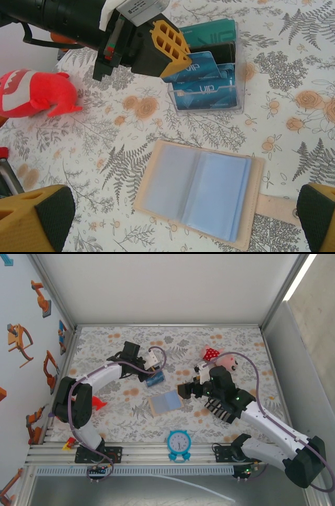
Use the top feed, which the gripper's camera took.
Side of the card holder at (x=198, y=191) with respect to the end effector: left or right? right
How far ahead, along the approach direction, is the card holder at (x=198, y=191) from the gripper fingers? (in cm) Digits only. 14.6
